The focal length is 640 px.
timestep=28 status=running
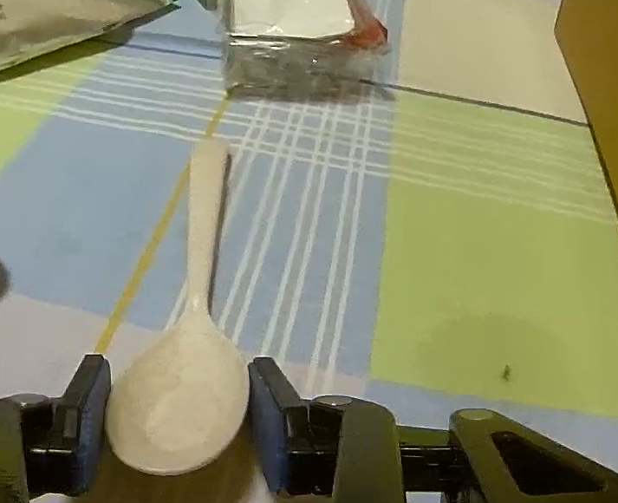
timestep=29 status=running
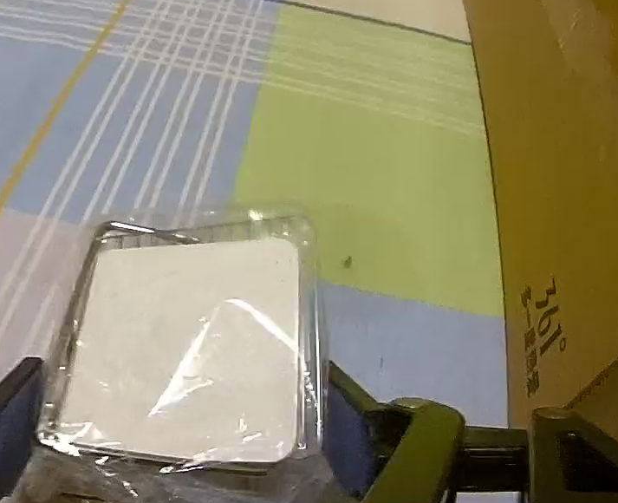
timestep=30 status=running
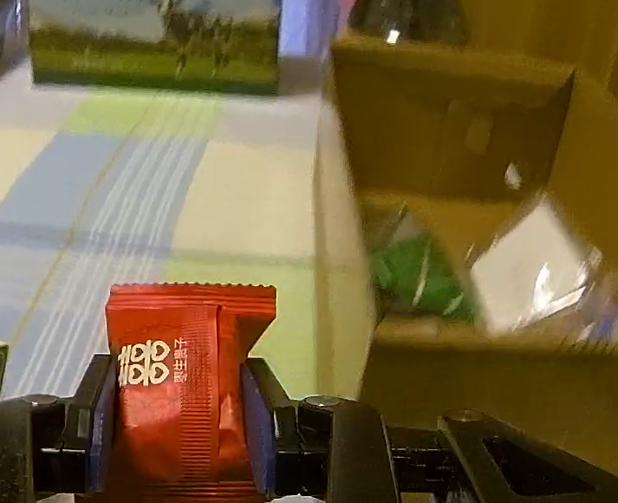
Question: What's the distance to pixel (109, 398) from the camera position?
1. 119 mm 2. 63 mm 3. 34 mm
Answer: 1

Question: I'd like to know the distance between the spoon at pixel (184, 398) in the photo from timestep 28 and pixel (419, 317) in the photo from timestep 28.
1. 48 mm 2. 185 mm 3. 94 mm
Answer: 3

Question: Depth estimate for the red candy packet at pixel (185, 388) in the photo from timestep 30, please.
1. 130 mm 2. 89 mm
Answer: 1

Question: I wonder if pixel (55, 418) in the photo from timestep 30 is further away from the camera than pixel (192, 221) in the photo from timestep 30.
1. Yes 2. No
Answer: 2

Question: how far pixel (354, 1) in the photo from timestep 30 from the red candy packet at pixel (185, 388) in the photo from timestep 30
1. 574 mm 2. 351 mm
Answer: 1

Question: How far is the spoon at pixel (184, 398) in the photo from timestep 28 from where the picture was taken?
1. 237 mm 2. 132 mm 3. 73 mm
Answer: 2

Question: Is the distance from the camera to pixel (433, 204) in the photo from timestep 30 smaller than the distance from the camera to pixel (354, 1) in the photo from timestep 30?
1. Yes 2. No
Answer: 1

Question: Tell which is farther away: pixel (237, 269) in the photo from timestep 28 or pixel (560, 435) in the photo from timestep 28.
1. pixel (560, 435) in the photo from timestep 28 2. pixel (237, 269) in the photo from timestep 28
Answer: 2

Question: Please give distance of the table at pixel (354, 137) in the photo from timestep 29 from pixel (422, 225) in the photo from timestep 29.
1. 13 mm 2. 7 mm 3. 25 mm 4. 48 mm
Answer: 4

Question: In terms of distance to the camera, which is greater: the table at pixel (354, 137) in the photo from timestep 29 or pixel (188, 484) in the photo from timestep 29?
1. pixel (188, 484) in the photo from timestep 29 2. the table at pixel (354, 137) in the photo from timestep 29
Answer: 2

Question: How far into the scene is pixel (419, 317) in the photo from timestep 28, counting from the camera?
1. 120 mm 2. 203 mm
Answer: 2

